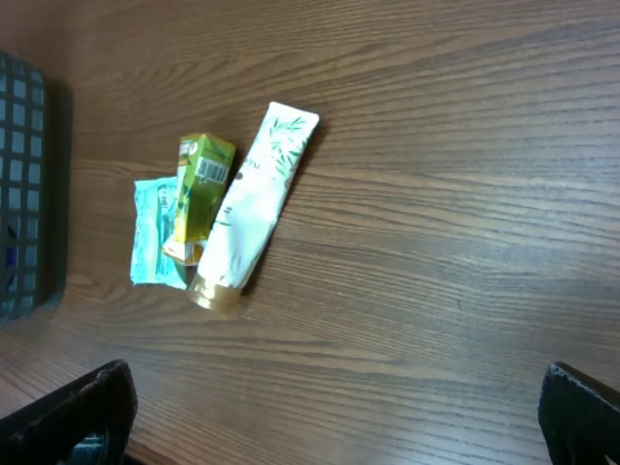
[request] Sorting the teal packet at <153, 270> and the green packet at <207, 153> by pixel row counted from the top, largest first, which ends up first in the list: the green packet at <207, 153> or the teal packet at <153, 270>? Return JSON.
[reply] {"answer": "the teal packet"}
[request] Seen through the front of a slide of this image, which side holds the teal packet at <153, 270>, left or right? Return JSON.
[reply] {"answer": "left"}
